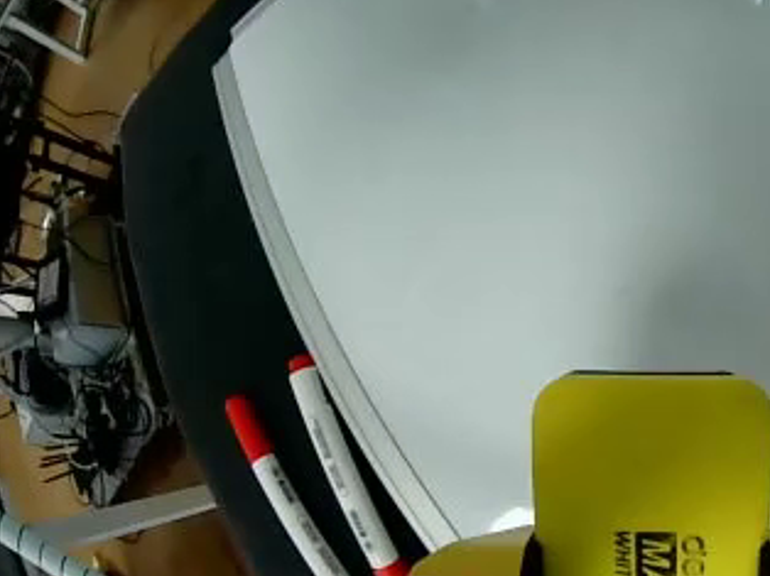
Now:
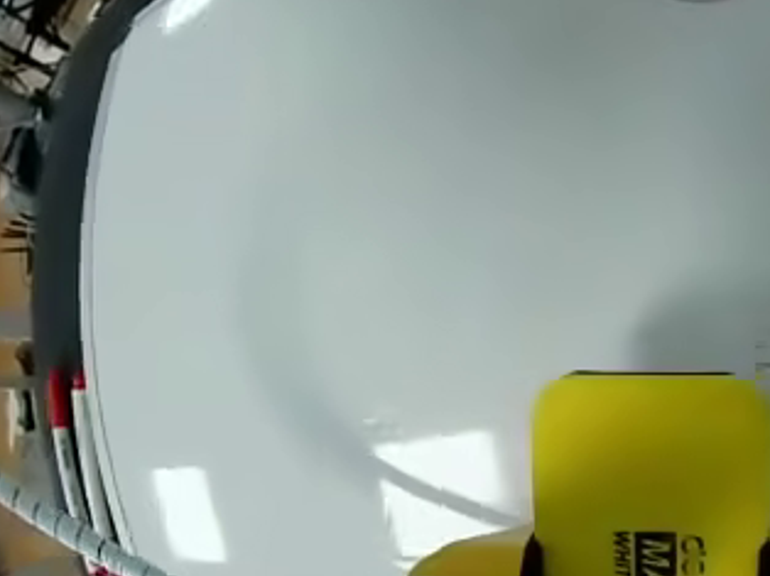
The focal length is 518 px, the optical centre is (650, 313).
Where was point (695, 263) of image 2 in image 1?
out of view
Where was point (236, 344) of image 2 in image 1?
[588, 152]
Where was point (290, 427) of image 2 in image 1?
[688, 187]
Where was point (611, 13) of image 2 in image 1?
out of view
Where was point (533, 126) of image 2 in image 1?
out of view
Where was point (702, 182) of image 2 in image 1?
out of view
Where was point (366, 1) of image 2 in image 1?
out of view
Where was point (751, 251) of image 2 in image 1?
out of view
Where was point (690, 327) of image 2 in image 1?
out of view
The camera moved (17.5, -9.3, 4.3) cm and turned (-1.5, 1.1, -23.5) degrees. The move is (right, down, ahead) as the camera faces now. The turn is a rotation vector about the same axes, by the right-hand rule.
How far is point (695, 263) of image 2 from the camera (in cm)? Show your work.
In image 1: out of view, so can't triangulate
Depth by eye: about 17.3 cm
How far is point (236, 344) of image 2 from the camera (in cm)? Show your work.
In image 1: (588, 152)
Lens distortion: too large to triangulate
Depth by eye: about 16.7 cm
